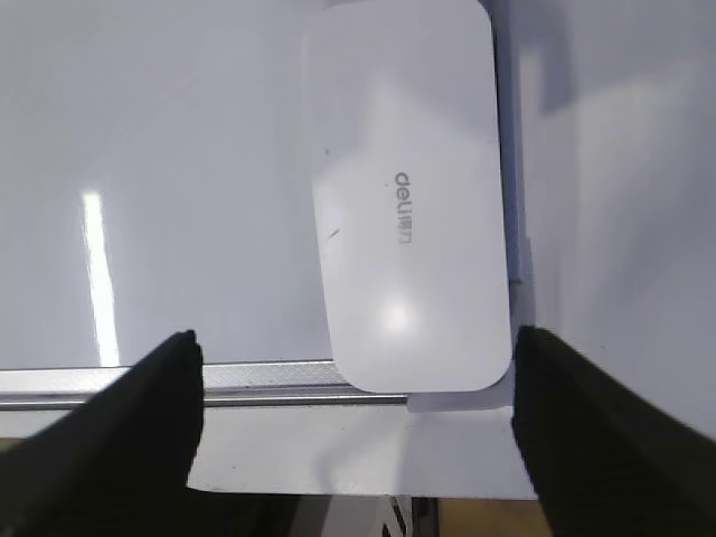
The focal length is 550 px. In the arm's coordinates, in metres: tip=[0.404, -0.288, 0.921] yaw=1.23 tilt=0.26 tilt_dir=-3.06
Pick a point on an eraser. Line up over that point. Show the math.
Eraser: at (407, 200)
Spot straight below the gripper: (372, 286)
Offset right in the picture ≈ 0.012 m
Offset up in the picture ≈ 0.030 m
Picture right, in the arm's axes = (cos(yaw), sin(yaw)) = (cos(1.23), sin(1.23)) = (0.334, 0.942)
Picture up, in the arm's axes = (-sin(yaw), cos(yaw)) = (-0.942, 0.334)
Move = offset right × picture right + offset up × picture up = 0.012 × (0.334, 0.942) + 0.030 × (-0.942, 0.334) = (-0.024, 0.021) m
New position = tip + move = (0.404, -0.288) + (-0.024, 0.021) = (0.380, -0.267) m
Length of the move = √((-0.024)² + 0.021²) = 0.032 m
Lined up to begin with (within 0.02 m)? 0.032 ≥ 0.02, so no
